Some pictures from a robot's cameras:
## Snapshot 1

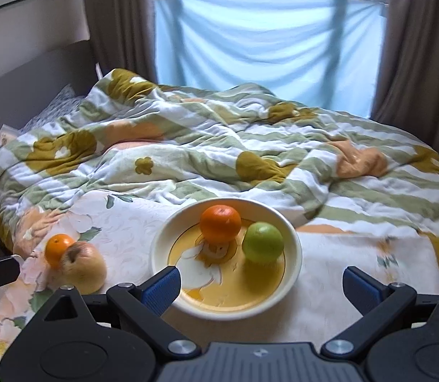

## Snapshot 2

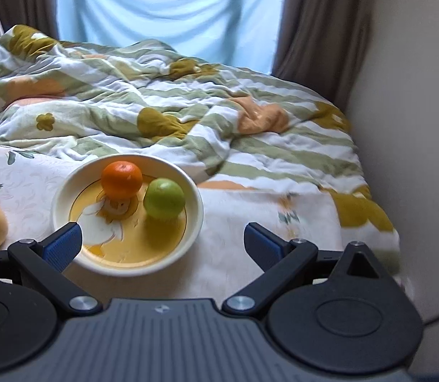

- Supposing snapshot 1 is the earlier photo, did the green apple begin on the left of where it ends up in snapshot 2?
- No.
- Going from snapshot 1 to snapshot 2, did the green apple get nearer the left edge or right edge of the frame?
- Left edge.
